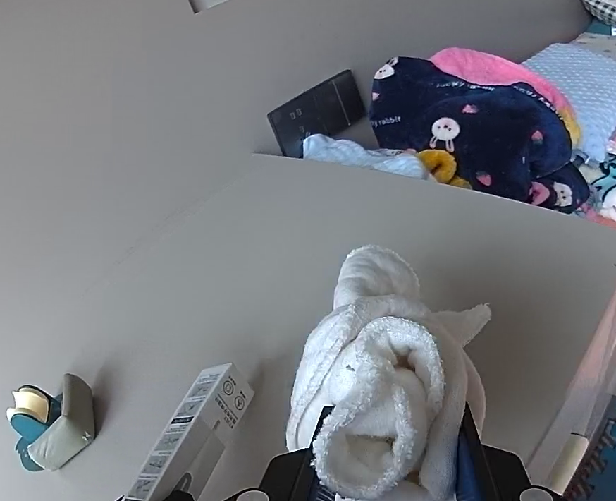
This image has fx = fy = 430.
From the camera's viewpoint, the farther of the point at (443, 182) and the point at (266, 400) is the point at (443, 182).
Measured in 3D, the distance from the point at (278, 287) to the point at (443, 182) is 27 cm.
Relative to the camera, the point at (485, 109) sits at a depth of 50 cm.
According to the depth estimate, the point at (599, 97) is 67 cm from the camera.
